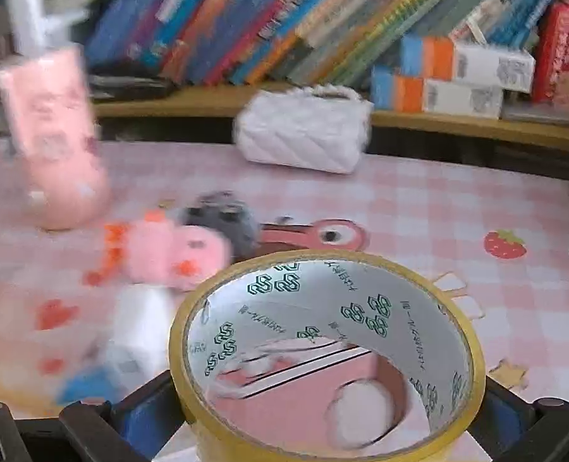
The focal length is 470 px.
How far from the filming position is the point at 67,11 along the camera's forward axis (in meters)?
0.541

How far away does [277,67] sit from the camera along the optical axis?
58.4cm

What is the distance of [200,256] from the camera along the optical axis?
323 millimetres

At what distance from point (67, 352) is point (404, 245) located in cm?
26.9

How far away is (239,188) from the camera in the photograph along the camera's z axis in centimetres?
45.9

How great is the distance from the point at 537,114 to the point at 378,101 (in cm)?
18.7

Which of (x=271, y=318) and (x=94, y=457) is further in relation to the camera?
(x=271, y=318)

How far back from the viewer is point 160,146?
0.554 metres

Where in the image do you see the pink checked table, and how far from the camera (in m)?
[464,211], 0.410 m

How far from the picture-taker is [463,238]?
37.7 cm

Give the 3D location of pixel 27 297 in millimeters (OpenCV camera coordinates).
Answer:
(-212, 51, 344)

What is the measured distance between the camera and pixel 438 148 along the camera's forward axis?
50.5 cm

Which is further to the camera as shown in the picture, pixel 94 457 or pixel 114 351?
pixel 114 351

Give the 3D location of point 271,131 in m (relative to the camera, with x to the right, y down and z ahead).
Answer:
(-0.013, -0.096, 0.450)

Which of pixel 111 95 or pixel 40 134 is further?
pixel 111 95

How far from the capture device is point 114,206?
446 millimetres

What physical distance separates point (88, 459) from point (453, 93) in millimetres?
504

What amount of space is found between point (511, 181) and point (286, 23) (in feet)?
1.048
